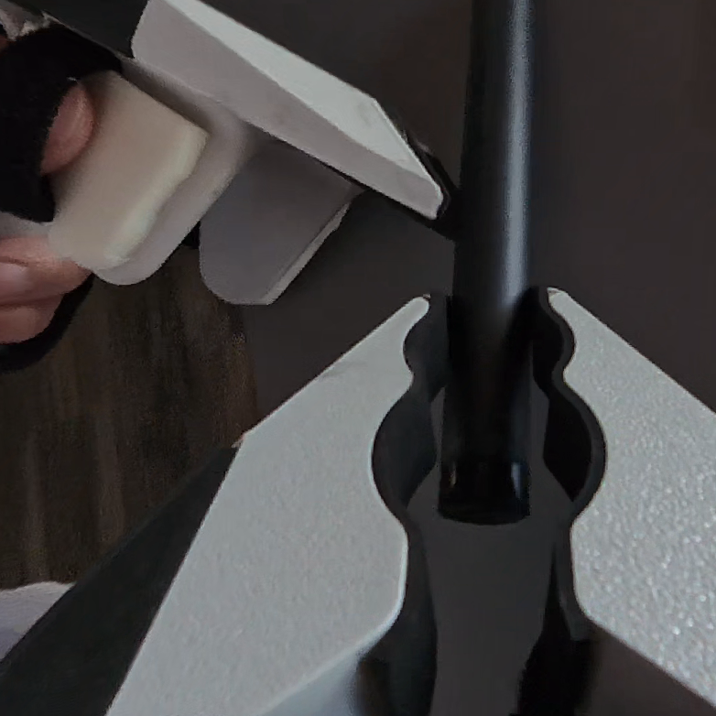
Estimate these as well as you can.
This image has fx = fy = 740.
How far does the camera sit from the spot at x=123, y=109 in metres? 0.161m
The spot at x=263, y=568 and the spot at x=141, y=464: which one is nearer to the camera? The spot at x=263, y=568
the depth at the spot at x=635, y=324 in metres? 0.162m
Please compare the spot at x=526, y=569 and the spot at x=387, y=662 and say which is nearer to the camera. The spot at x=387, y=662
what depth is the spot at x=417, y=597 at
Give it in metres. 0.075m
